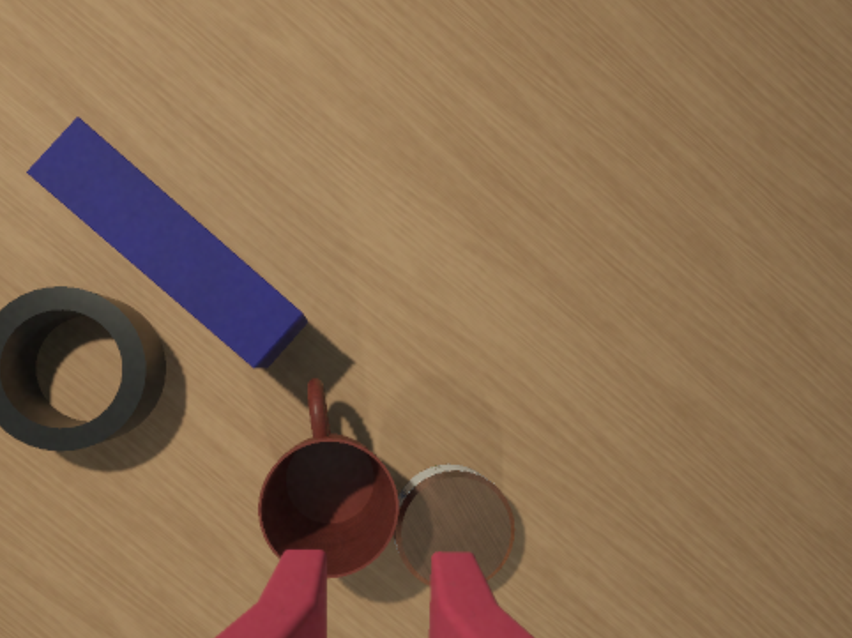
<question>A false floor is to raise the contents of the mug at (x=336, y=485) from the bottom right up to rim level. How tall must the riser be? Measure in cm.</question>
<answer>9.1 centimeters</answer>
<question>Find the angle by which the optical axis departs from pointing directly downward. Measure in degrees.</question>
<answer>9 deg</answer>
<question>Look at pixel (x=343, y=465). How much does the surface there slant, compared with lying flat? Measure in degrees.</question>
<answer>0 deg</answer>
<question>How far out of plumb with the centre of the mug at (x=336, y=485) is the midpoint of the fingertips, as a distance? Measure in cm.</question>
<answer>3.5 centimeters</answer>
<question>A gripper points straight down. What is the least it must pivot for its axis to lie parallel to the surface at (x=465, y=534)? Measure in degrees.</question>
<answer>90 deg</answer>
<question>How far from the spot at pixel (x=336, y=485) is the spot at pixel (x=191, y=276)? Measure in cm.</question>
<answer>18.3 centimeters</answer>
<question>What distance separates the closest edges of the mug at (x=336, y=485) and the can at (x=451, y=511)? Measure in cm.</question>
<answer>1.4 centimeters</answer>
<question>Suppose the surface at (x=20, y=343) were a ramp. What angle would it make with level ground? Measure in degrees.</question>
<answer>90 deg</answer>
